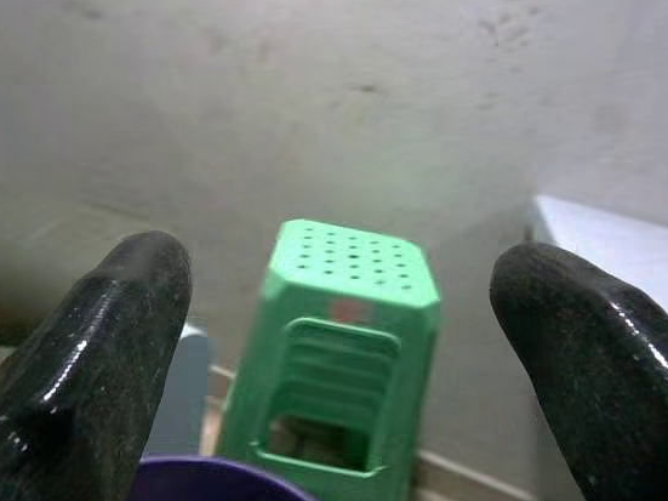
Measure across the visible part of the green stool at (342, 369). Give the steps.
Real size ≈ 27.9 cm
Edges: (247, 352), (425, 385)
Size in the image = sqrt((425 - 247)^2 + (385 - 352)^2) = 181 px
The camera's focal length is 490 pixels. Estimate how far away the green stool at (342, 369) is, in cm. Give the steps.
Depth = focal length * real size / size in the image = 490 * 27.9 / 181 = 75.5 cm
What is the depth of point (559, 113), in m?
0.856
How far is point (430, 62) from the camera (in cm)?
88.3
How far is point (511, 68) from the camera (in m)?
0.858
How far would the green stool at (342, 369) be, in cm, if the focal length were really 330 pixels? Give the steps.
Depth = focal length * real size / size in the image = 330 * 27.9 / 181 = 50.9 cm
